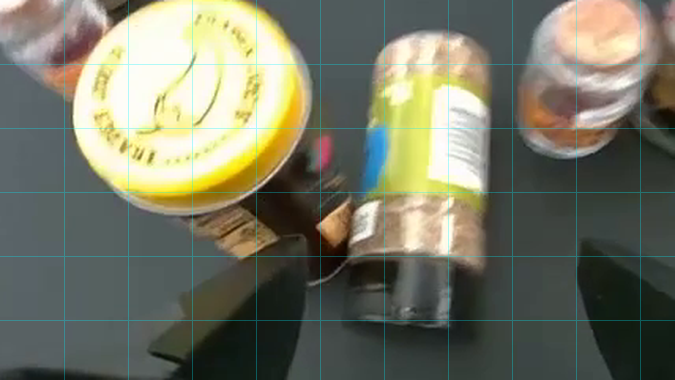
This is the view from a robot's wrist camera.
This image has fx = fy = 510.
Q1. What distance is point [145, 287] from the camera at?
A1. About 220 mm

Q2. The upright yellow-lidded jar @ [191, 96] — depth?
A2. About 115 mm

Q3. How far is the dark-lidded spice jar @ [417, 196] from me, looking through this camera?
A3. About 165 mm

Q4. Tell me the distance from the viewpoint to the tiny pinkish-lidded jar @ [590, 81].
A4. About 159 mm

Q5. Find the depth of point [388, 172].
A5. About 173 mm

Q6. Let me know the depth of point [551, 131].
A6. About 188 mm

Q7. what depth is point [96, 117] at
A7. About 118 mm

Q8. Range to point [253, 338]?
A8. About 81 mm

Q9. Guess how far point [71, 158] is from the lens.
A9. About 250 mm

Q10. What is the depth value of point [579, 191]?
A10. About 199 mm

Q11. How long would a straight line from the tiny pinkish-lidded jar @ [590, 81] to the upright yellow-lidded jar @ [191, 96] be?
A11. About 124 mm

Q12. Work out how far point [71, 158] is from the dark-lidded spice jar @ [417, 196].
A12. About 171 mm

